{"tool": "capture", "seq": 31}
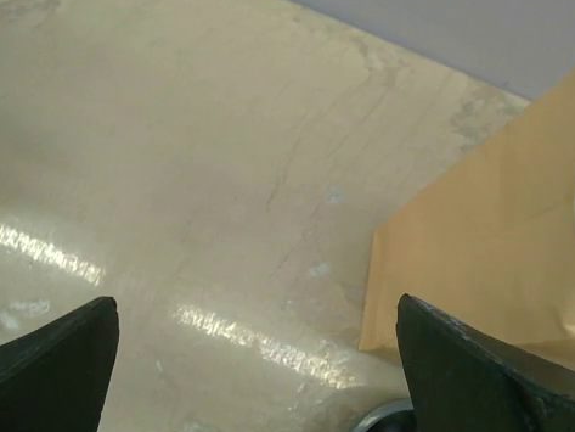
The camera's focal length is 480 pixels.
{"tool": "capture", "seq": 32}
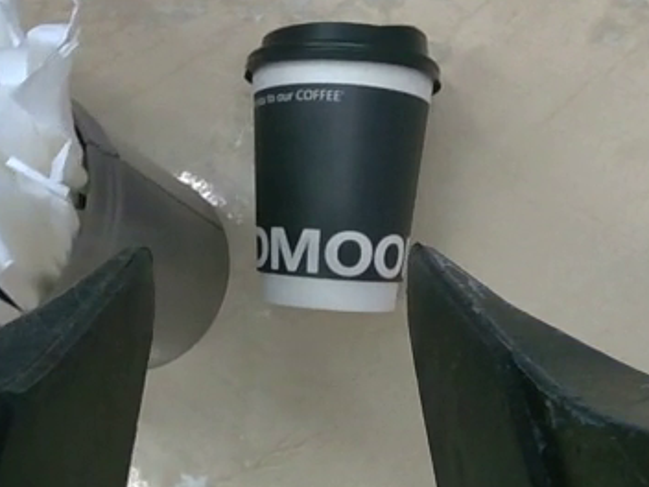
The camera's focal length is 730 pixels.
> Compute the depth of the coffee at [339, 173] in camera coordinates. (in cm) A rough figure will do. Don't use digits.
Thirty centimetres
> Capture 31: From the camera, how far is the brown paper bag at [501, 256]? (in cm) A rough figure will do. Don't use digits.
Twenty-three centimetres
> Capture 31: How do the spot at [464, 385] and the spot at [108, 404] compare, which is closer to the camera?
The spot at [464, 385]
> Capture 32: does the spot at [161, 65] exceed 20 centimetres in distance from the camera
Yes
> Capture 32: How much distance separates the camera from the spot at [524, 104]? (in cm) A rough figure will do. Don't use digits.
Thirty-seven centimetres
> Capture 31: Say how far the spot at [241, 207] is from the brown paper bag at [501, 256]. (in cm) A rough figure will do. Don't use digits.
Twenty-five centimetres
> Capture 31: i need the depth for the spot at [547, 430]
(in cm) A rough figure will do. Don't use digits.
Seven centimetres
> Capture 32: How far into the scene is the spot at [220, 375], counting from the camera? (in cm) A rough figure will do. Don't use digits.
Thirty-seven centimetres
